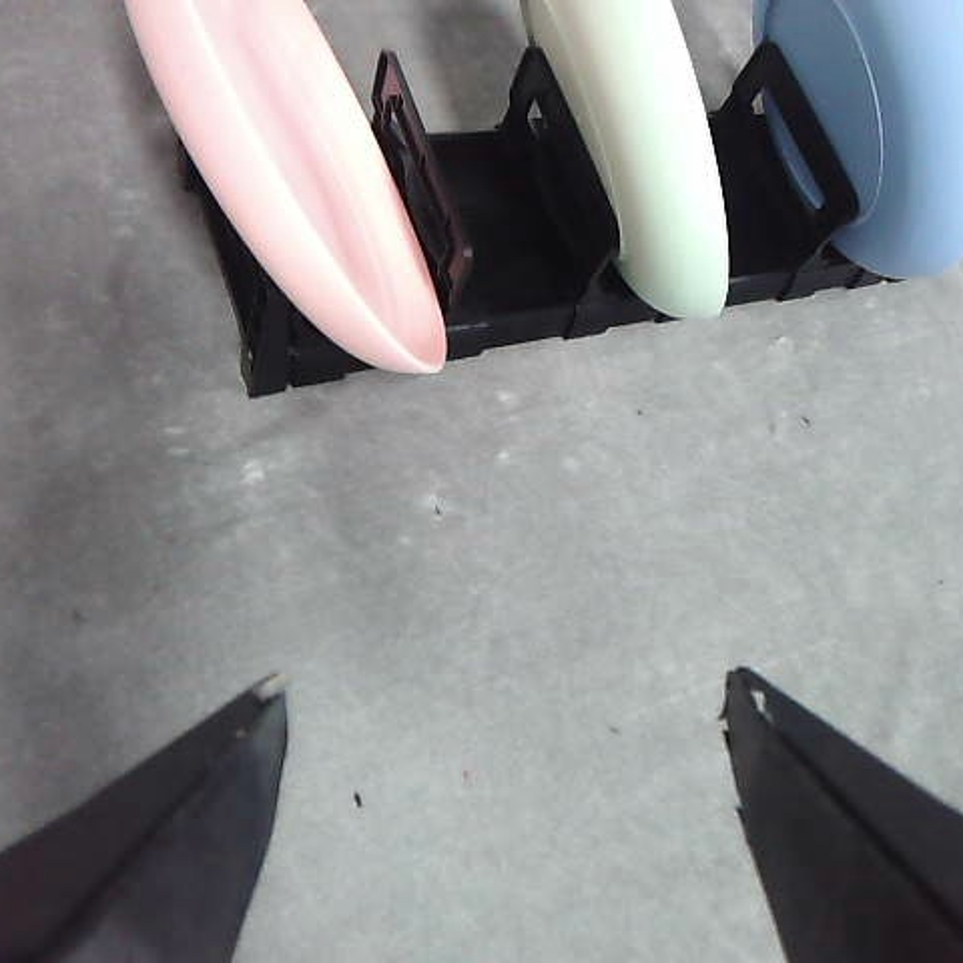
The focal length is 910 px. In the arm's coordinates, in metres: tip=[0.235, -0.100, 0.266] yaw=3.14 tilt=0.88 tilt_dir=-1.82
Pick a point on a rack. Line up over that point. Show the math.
Rack: pixel (514, 223)
Where the gripper would land: (317, 871)
Offset right in the image ~ 0.067 m
Offset up in the image ~ 0.299 m
Image right, in the arm's axes = (cos(yaw), sin(yaw)) = (cos(3.14), sin(3.14)) = (-1.000, 0.002)
Image up, in the arm's axes = (-sin(yaw), cos(yaw)) = (-0.002, -1.000)
Move = offset right * image right + offset up * image up = 0.067 * (-1.000, 0.002) + 0.299 * (-0.002, -1.000) = (-0.068, -0.299) m
Goal = tip + move = (0.235, -0.100) + (-0.068, -0.299) = (0.167, -0.399) m
Distance to move = sqrt((-0.068)**2 + (-0.299)**2) = 0.307 m
Already lined up (within 0.02 m)? 0.307 >= 0.02, so no
